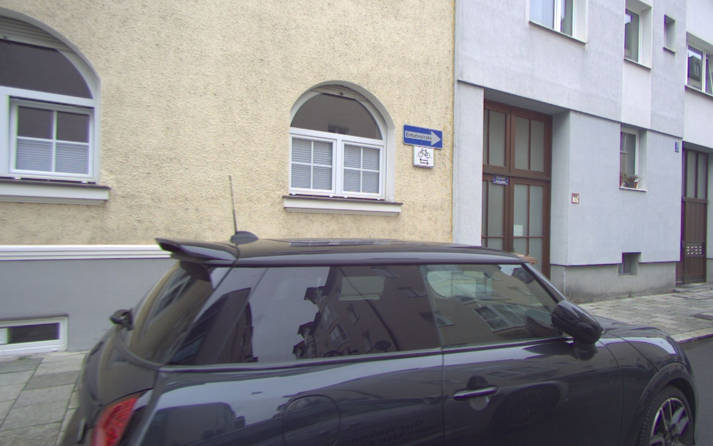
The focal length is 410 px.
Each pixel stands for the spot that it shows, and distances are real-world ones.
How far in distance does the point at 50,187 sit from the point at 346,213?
343 cm

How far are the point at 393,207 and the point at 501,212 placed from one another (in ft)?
9.32

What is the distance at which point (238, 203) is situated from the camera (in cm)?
523

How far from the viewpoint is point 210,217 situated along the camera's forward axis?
5056 millimetres

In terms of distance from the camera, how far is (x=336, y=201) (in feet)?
19.0

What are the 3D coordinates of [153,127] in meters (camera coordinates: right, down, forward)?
(-2.31, -1.04, 4.74)

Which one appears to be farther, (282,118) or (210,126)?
(282,118)

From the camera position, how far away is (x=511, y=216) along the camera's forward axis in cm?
827

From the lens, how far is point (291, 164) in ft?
19.5

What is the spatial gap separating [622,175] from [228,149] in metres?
8.88

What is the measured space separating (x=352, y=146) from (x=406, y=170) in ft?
3.03

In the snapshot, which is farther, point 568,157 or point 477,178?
point 568,157

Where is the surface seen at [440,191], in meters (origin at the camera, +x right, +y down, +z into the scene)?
(1.39, -0.49, 6.79)

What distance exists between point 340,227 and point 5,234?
369 cm

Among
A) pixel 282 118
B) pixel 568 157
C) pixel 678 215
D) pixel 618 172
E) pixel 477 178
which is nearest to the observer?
pixel 282 118

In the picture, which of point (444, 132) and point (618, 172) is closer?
point (444, 132)

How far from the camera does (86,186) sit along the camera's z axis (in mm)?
4391

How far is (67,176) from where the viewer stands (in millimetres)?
4558

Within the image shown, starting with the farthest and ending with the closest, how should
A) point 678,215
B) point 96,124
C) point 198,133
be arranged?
1. point 678,215
2. point 198,133
3. point 96,124

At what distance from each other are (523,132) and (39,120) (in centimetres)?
1013

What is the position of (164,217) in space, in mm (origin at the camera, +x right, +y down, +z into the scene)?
(-2219, -63, 4794)

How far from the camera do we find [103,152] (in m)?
4.53

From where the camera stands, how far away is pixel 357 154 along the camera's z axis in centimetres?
637
